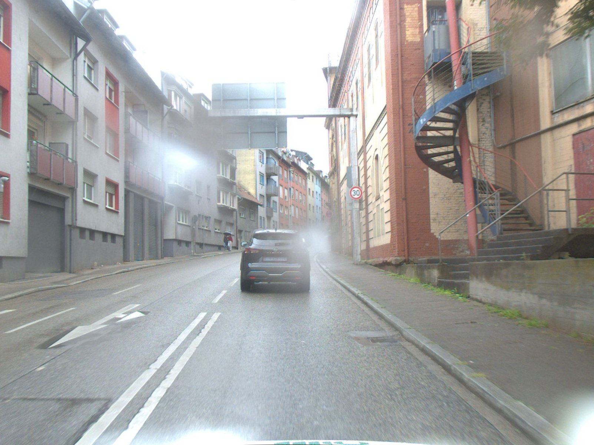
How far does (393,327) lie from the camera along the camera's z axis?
32.9 feet

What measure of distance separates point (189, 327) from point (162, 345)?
1.73 metres

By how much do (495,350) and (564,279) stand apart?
5.09ft

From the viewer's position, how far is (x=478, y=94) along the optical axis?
16255mm

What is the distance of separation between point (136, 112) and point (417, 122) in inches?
958

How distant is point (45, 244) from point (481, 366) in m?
20.5

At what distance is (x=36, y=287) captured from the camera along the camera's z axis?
19.6 meters

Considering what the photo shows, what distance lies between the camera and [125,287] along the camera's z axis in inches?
765

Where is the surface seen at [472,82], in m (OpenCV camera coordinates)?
(4.80, -3.64, 16.39)

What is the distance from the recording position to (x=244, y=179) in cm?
7579

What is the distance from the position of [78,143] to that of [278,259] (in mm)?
15382

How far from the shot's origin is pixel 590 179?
15.5 m

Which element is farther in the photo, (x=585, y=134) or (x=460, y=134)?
(x=460, y=134)

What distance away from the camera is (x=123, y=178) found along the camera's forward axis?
111 ft

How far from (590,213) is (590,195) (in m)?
0.48

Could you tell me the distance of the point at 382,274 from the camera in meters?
21.7

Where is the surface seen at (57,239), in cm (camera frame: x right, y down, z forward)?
(-990, 65, 2471)

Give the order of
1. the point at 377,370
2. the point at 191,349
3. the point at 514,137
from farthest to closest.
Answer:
1. the point at 514,137
2. the point at 191,349
3. the point at 377,370

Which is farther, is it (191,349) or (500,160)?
(500,160)

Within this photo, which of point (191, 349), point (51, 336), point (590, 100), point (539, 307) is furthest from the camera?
point (590, 100)

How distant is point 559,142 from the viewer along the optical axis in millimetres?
16746

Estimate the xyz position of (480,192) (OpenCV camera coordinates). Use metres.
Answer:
(5.68, -0.88, 18.56)

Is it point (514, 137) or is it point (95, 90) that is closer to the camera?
point (514, 137)
